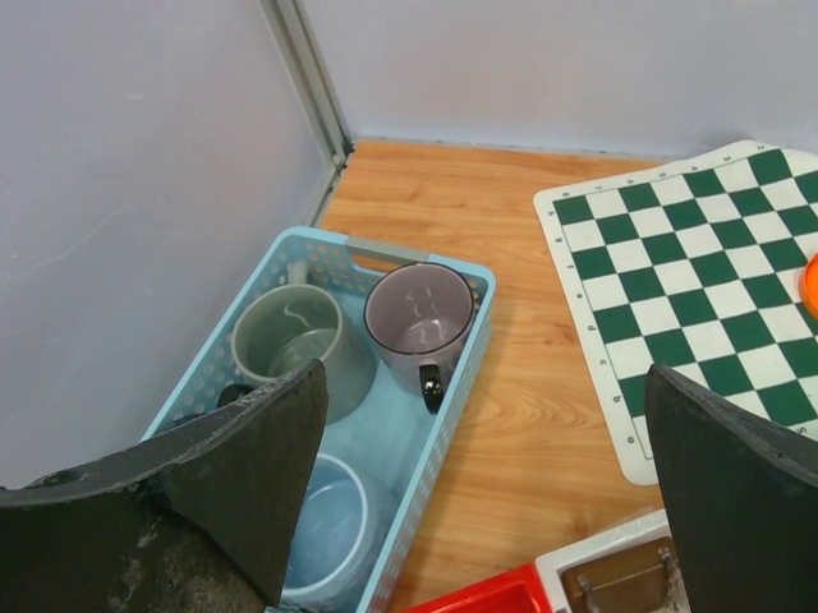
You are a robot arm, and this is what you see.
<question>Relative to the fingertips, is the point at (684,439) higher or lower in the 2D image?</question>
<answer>Lower</answer>
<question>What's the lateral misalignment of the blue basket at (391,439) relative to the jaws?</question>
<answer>Left by 8.3 centimeters</answer>
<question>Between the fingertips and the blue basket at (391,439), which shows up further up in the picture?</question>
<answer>The fingertips</answer>
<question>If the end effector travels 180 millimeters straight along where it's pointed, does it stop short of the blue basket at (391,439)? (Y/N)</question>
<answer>N</answer>
